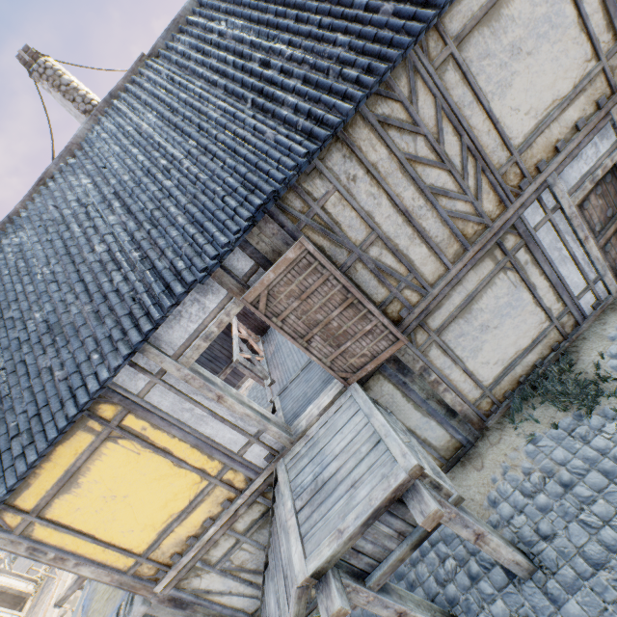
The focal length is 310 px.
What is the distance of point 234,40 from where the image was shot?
470 centimetres

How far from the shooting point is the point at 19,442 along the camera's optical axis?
12.4 feet

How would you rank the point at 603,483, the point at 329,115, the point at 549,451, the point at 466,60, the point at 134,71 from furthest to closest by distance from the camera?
the point at 134,71
the point at 549,451
the point at 603,483
the point at 466,60
the point at 329,115

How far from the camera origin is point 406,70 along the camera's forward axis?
395 centimetres

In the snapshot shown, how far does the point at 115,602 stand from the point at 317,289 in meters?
7.05

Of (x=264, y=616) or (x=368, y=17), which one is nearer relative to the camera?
(x=368, y=17)

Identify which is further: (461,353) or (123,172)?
(461,353)

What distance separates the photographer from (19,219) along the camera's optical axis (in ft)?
18.6

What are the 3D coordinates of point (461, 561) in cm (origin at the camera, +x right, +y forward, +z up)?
(246, 497, -408)

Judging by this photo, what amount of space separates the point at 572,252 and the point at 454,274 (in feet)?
7.59

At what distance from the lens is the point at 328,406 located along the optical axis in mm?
4980

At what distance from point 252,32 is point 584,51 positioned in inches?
189

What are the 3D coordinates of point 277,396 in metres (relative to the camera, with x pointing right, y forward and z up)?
(-0.68, 6.66, -1.91)

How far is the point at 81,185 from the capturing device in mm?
5207

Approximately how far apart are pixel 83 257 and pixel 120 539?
172 inches

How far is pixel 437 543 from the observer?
17.6 ft

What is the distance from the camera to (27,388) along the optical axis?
399 cm

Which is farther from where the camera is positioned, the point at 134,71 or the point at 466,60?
the point at 134,71

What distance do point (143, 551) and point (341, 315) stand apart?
4999 millimetres

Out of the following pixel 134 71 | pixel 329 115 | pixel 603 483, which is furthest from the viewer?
pixel 134 71

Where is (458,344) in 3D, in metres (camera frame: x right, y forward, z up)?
(2.59, 5.32, -0.62)

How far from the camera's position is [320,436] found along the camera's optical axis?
466 cm

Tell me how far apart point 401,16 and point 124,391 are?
570cm
